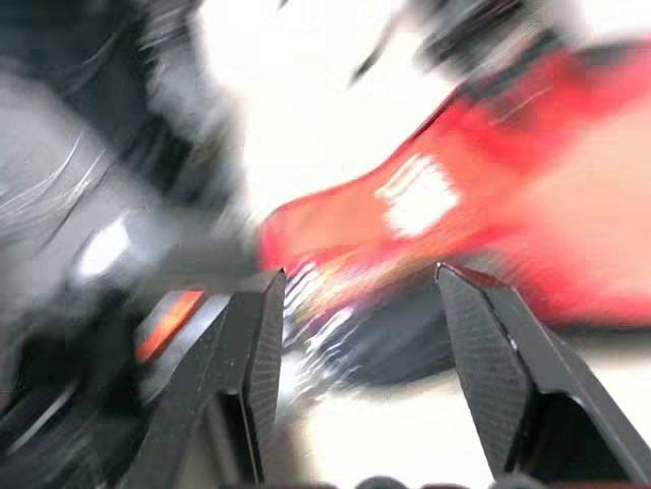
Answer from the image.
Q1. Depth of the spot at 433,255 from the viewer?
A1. 22 centimeters

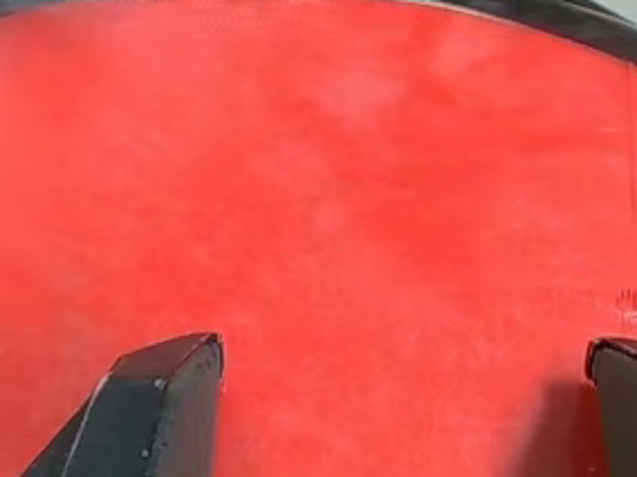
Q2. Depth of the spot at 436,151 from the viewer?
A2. 14 centimeters

